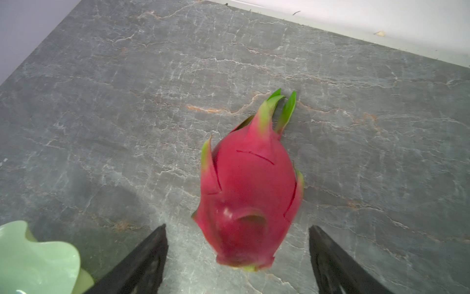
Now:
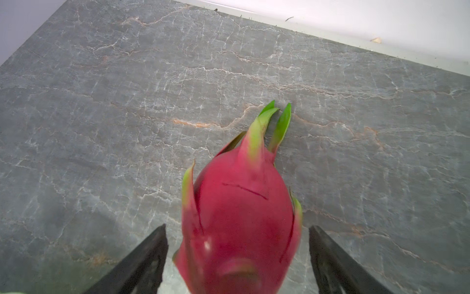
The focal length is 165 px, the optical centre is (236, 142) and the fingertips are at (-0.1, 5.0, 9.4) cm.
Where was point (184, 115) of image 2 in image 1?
[197, 101]
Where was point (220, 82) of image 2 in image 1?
[230, 71]
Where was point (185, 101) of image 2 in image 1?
[198, 89]
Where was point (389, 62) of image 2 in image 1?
[390, 54]
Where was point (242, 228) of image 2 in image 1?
[253, 185]
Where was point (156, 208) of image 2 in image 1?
[172, 183]
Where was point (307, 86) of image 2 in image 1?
[311, 75]
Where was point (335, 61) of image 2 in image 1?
[339, 53]
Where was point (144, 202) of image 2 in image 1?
[161, 178]
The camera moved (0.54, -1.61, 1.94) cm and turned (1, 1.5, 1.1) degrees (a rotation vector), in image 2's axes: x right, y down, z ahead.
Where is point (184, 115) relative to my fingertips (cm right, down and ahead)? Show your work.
Match in image 1: (197, 101)
Lens distortion: small, but non-square pixels can throw off triangulation
Depth by eye ≈ 22.2 cm
Right of the camera ≈ -7.0 cm
Down from the camera ≈ -3.4 cm
Offset = (right, down, depth) - fingertips = (-7.0, -3.4, 22.2) - (-0.1, 5.0, 9.4) = (-6.9, -8.4, 12.8) cm
Between the fingers? no
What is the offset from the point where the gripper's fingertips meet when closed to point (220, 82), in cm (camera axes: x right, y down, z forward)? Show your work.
Match in image 1: (230, 71)
Lens distortion: small
Without the rotation = (230, 71) rotated by (-1, -1.5, -1.1) degrees = (224, 74)
Shift in y = 74 - 82 = -8 px, too small to triangulate
Depth by eye ≈ 23.1 cm
Right of the camera ≈ -2.3 cm
Down from the camera ≈ -7.8 cm
Offset = (right, down, depth) - fingertips = (-2.3, -7.8, 23.1) - (-0.1, 5.0, 9.4) = (-2.2, -12.8, 13.7) cm
Between the fingers? no
